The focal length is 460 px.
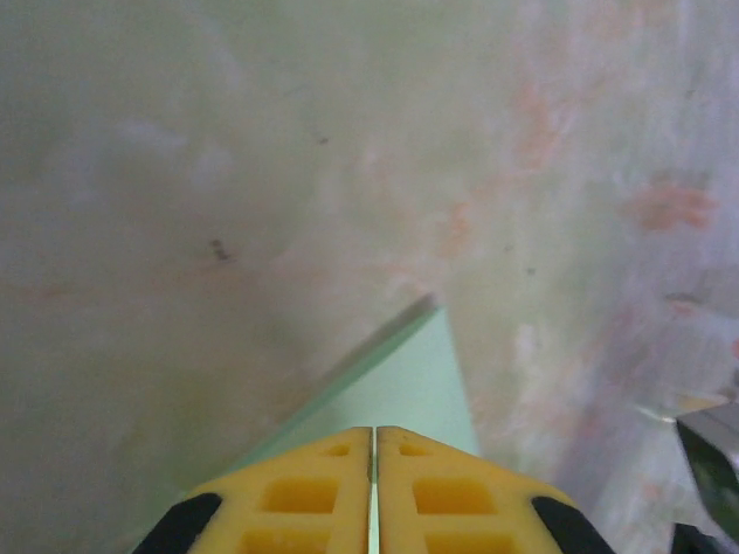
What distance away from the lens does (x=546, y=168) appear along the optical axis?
15.0 cm

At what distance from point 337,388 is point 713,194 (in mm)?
319

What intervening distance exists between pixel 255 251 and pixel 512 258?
3.48 inches

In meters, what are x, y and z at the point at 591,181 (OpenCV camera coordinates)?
(0.085, -0.036, 0.174)

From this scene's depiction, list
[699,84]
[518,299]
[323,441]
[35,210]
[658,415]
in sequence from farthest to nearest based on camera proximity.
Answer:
[658,415] → [699,84] → [518,299] → [323,441] → [35,210]

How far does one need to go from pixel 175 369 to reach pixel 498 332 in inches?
3.87

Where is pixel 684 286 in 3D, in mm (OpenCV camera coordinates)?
(194, 6, 280)

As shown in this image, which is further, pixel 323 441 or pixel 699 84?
pixel 699 84

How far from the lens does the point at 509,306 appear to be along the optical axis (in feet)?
0.477

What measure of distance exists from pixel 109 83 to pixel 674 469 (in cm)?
39.9

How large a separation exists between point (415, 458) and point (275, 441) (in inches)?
1.26

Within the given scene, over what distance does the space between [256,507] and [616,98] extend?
0.193 meters

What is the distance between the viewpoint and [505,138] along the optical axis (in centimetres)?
13.3

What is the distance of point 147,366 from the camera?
74 millimetres

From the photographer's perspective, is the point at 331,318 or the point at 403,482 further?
the point at 331,318

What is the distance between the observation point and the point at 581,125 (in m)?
0.163

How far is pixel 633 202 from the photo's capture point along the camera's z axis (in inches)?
8.12

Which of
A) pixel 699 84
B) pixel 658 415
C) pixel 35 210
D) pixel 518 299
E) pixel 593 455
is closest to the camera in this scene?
pixel 35 210

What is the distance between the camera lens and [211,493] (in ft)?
0.212

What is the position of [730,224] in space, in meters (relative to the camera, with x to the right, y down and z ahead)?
(0.274, -0.040, 0.346)

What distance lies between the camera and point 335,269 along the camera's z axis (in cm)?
9.7

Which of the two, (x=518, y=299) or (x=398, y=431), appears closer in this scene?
(x=398, y=431)

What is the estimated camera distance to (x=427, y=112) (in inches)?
4.31
